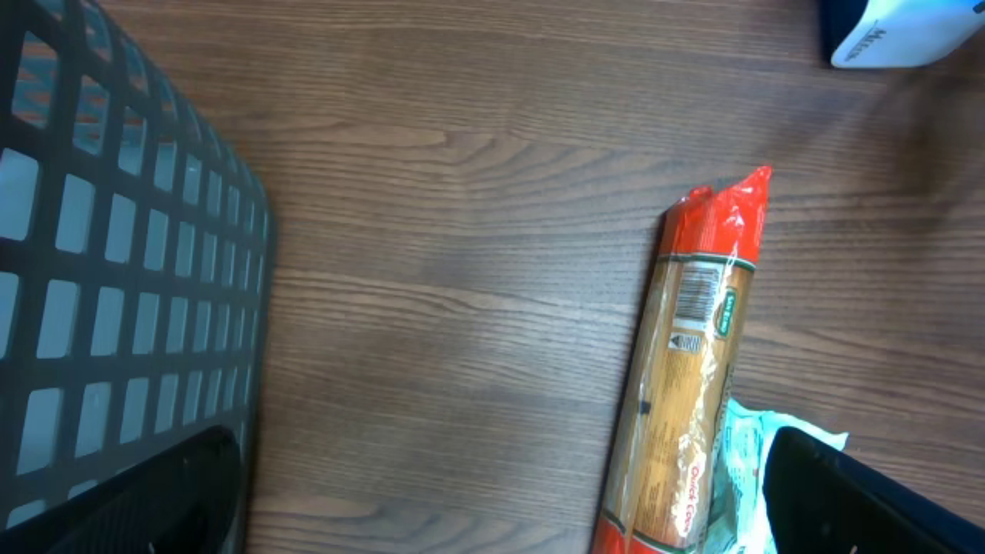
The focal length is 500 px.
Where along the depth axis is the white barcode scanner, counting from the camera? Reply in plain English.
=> The camera is 35.4 centimeters from the white barcode scanner.
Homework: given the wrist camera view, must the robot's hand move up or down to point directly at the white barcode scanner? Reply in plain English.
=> In the picture, up.
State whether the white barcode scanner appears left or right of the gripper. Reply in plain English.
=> Right, as far as I can tell.
